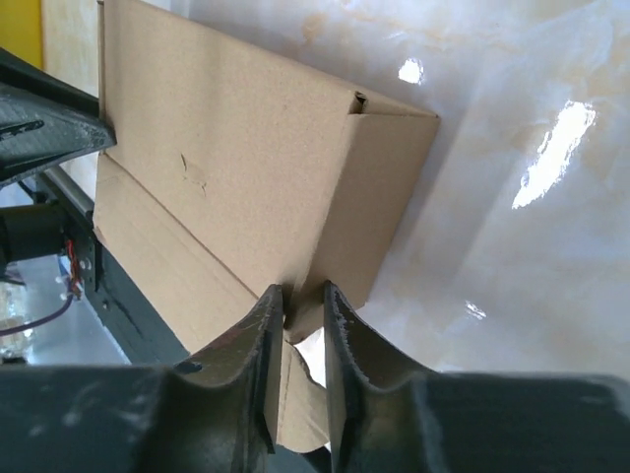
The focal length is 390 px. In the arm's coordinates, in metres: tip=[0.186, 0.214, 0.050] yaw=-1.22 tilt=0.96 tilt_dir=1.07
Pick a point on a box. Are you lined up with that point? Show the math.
Box: at (257, 171)
Where the gripper would land if lowered straight down: (365, 270)
Gap right in the image ≈ -0.012 m
Gap up in the image ≈ 0.046 m
Image right, in the arm's axes = (cos(yaw), sin(yaw)) = (cos(-1.22), sin(-1.22)) = (0.344, -0.939)
Image up, in the arm's axes = (-sin(yaw), cos(yaw)) = (0.939, 0.344)
Move = gap right * image right + gap up * image up = -0.012 * (0.344, -0.939) + 0.046 * (0.939, 0.344) = (0.039, 0.027) m
New position = tip + move = (0.186, 0.214) + (0.039, 0.027) = (0.225, 0.241) m
Distance to move = sqrt(0.039^2 + 0.027^2) = 0.047 m
Lined up (within 0.02 m)? 0.047 >= 0.02, so no
